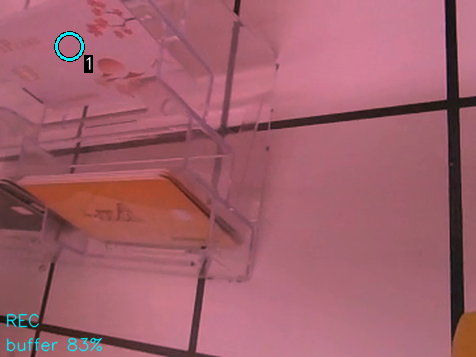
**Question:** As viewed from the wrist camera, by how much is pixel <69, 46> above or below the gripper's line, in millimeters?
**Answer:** Up by 19 mm

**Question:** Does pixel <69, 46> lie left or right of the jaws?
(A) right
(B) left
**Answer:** B

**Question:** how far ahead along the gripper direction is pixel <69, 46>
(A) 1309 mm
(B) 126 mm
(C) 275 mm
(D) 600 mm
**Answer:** B

